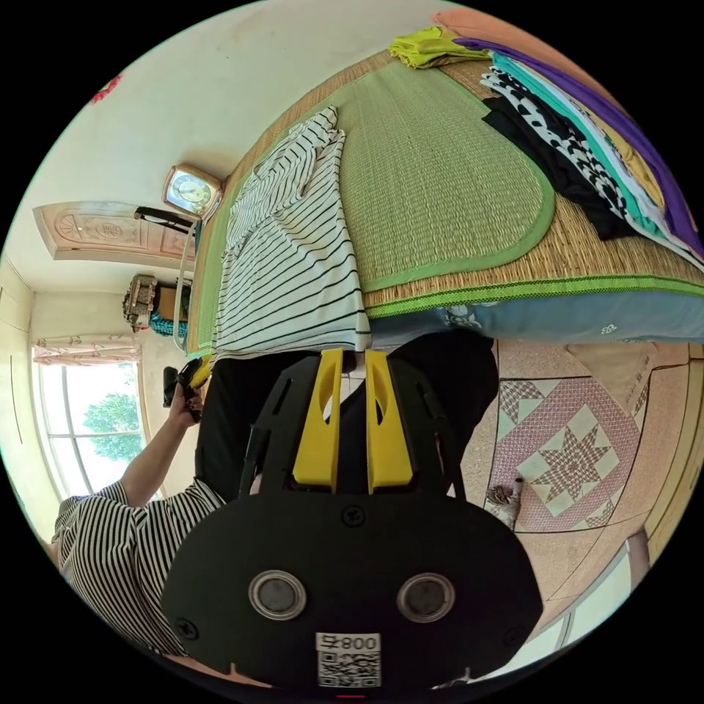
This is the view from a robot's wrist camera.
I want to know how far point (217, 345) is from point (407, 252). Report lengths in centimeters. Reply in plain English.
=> Straight-line distance, point (217, 345) to point (407, 252): 55.7 cm.
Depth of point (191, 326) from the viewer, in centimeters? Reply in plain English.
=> From where the picture was taken, point (191, 326) is about 90.3 cm away.
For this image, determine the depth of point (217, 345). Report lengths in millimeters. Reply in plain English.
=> Point (217, 345) is at a depth of 513 mm.
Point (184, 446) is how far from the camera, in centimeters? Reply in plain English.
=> Point (184, 446) is at a depth of 226.4 cm.
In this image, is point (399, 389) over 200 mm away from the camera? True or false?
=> false
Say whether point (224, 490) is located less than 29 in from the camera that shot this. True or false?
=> true
